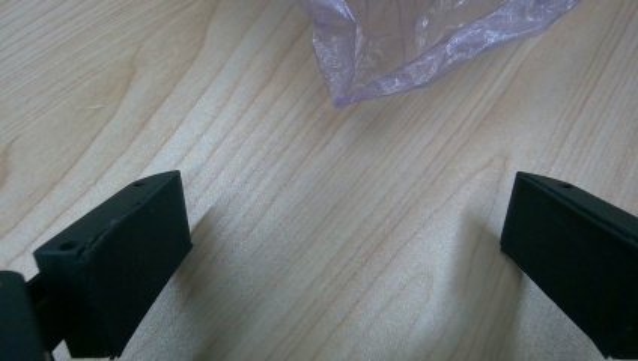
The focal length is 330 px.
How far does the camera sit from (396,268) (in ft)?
0.302

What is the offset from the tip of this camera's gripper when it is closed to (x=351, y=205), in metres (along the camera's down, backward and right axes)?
(0.001, 0.013, 0.000)

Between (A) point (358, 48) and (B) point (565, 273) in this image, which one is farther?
(A) point (358, 48)

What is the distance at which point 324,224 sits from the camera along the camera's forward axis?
0.319 feet

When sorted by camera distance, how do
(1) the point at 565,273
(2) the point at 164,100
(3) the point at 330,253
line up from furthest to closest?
(2) the point at 164,100, (3) the point at 330,253, (1) the point at 565,273

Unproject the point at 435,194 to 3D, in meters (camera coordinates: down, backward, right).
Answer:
(0.005, -0.101, 0.037)

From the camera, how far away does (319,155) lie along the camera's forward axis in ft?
0.350

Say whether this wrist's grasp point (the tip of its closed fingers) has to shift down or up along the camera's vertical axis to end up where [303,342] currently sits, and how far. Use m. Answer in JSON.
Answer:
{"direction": "down", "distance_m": 0.036}

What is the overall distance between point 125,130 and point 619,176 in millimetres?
164

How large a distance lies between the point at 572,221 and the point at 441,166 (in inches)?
1.69

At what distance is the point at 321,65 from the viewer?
12.1 cm

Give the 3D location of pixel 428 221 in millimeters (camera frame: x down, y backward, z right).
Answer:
(13, -98, 33)

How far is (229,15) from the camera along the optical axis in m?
0.133

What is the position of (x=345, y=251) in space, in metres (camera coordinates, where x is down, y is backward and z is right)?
(0.021, -0.094, 0.008)

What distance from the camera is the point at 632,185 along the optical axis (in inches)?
4.07

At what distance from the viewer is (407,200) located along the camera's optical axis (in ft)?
0.330

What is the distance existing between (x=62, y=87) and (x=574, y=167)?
0.590ft

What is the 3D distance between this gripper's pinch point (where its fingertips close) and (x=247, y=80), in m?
0.057

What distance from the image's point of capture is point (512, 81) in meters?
0.120

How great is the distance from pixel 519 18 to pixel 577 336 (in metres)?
0.118

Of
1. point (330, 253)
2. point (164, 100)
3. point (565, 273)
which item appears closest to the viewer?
point (565, 273)

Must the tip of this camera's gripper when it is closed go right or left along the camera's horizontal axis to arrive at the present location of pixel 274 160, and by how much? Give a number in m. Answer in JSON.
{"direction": "left", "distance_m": 0.025}

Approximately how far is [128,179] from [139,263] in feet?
0.152

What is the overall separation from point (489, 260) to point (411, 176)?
3.3 centimetres

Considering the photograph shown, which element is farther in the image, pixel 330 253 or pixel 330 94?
pixel 330 94

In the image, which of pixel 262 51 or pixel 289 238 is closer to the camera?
pixel 289 238

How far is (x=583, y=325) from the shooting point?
6.6 centimetres
